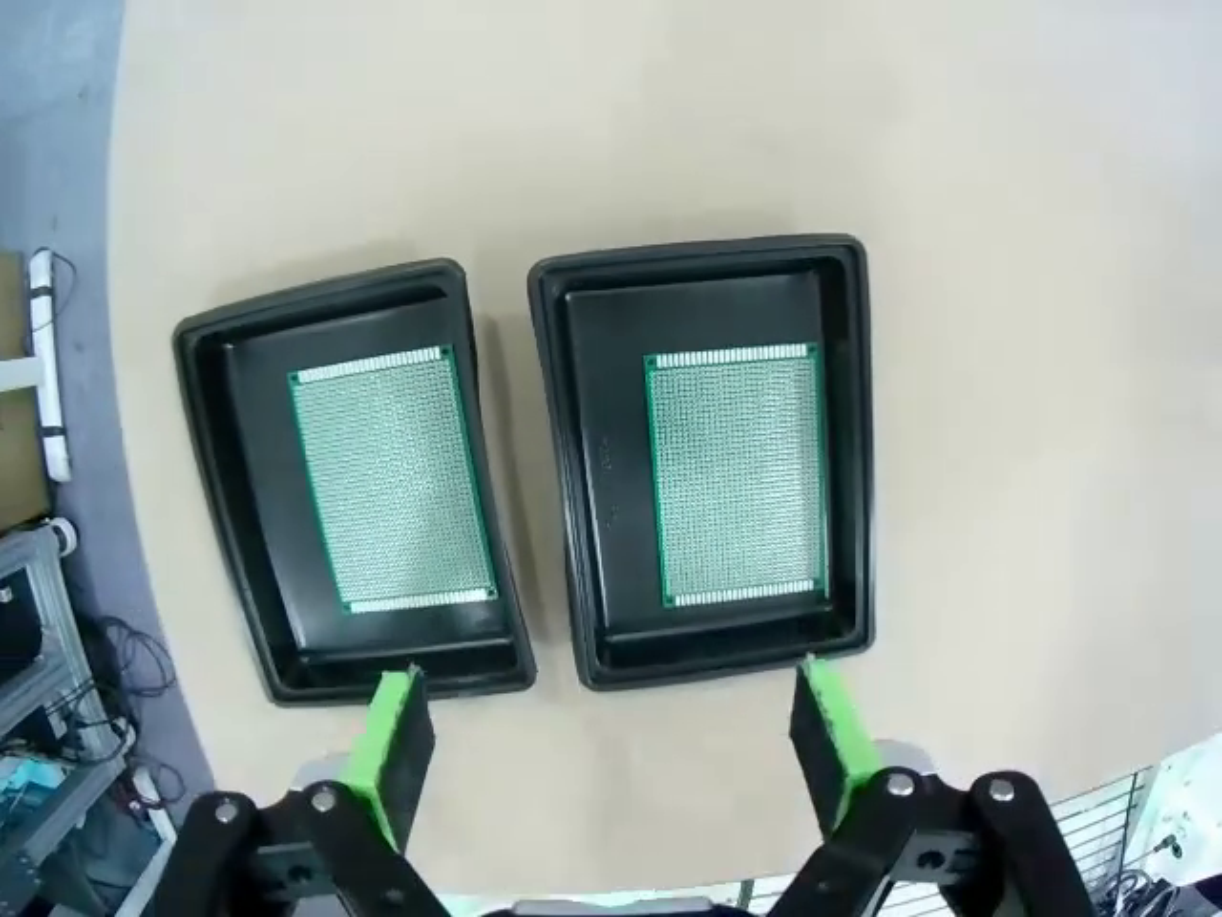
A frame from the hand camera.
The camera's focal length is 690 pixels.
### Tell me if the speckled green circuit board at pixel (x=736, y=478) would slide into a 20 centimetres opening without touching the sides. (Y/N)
Y

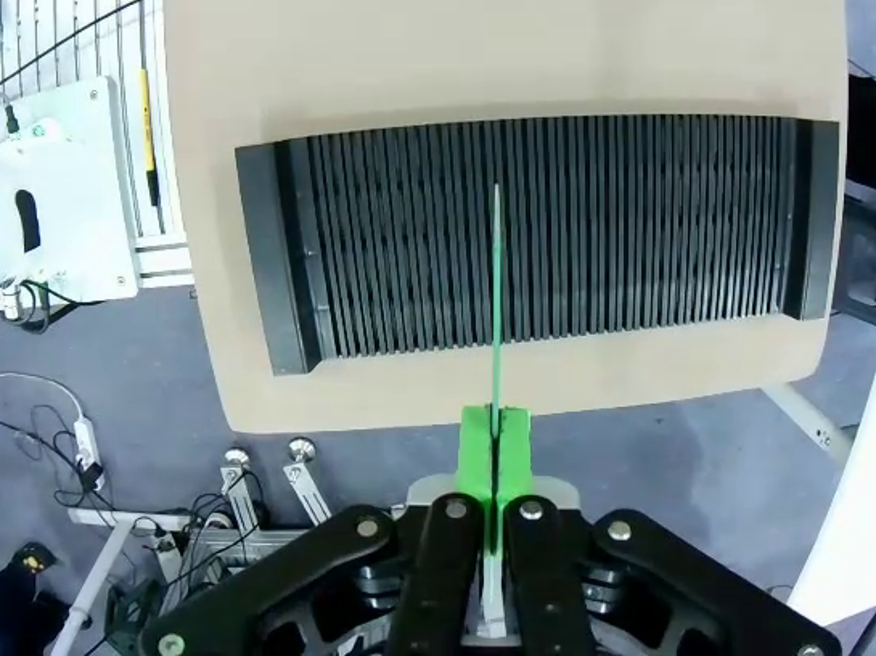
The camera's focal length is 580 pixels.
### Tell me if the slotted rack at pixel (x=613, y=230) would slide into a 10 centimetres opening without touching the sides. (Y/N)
N

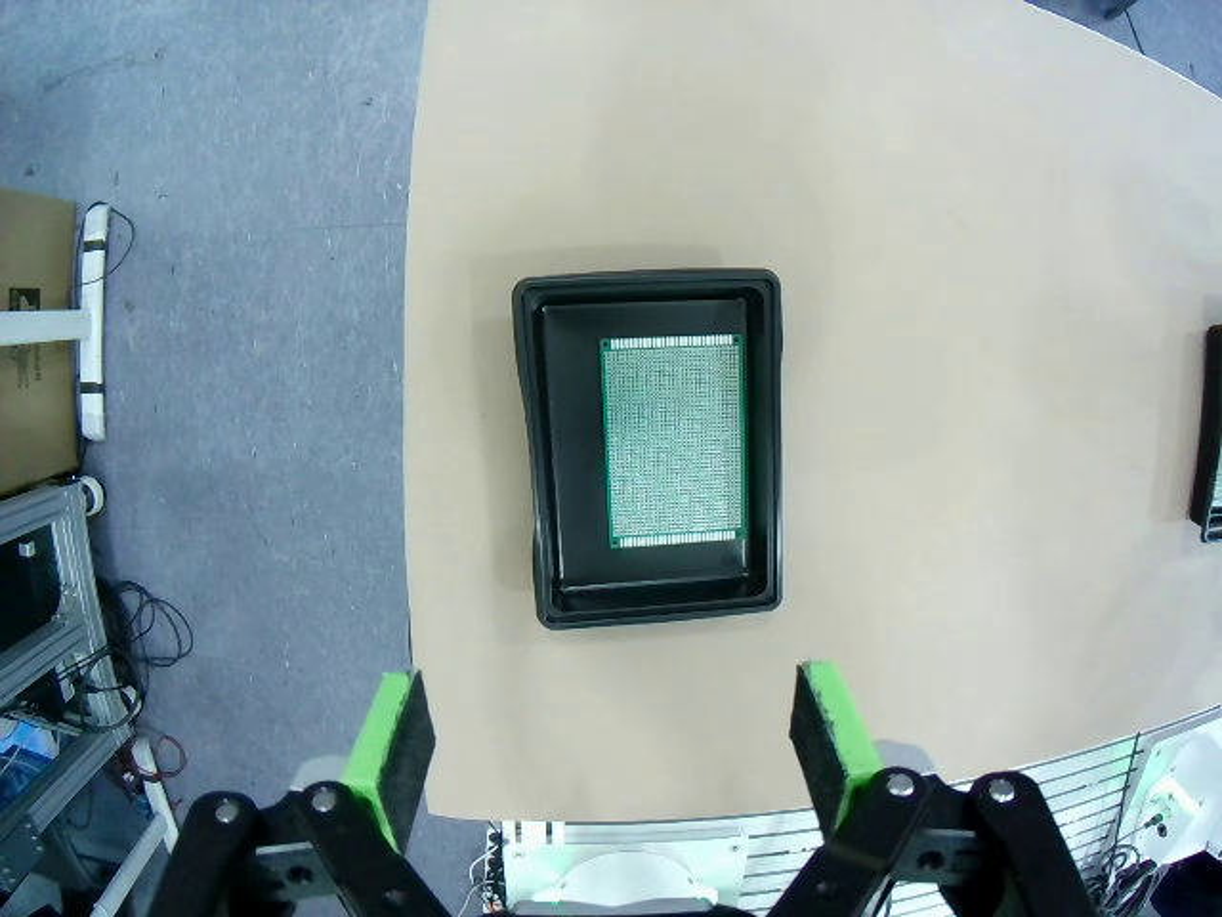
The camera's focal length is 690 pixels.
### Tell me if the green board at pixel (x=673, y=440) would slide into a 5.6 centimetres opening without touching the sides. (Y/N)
N

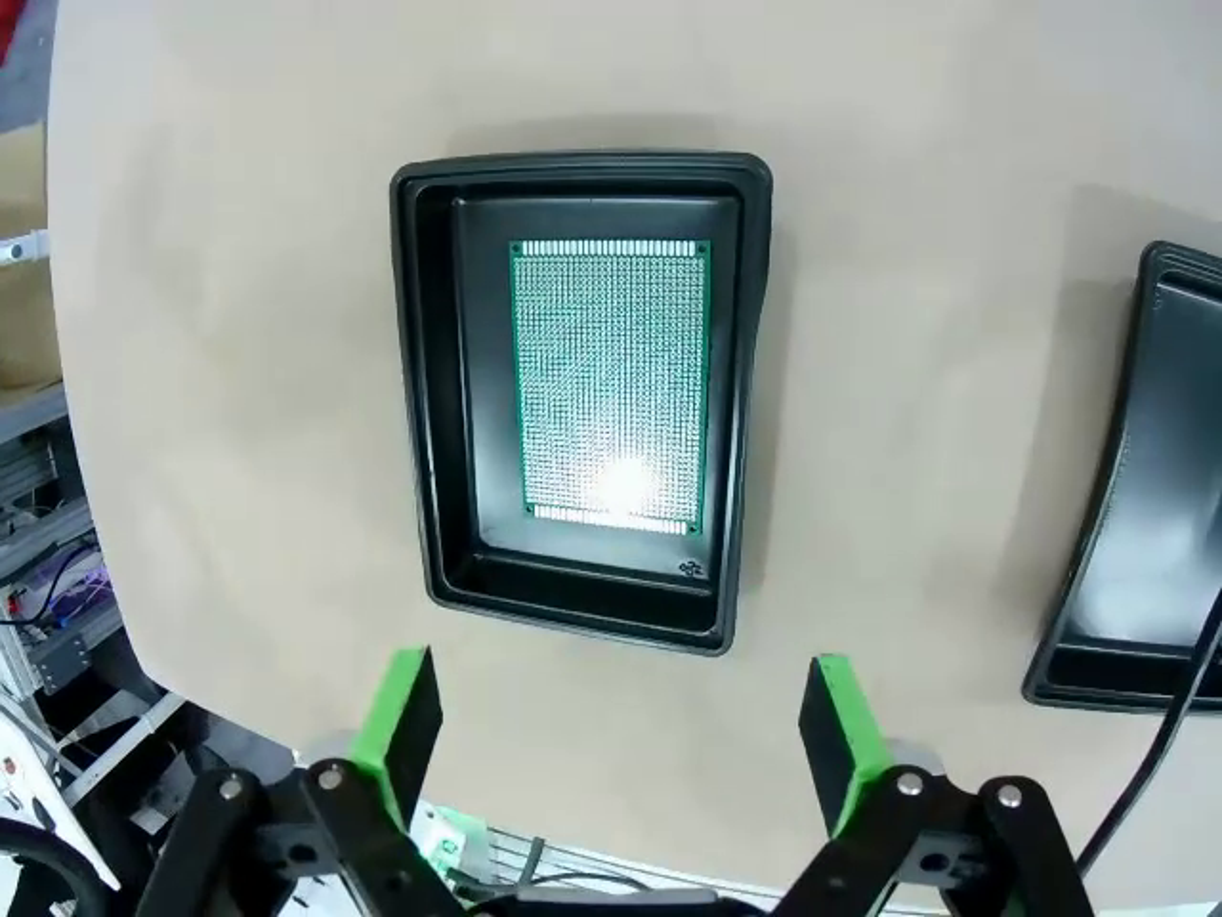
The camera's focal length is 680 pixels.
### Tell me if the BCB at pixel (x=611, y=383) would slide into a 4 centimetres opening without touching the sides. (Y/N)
N

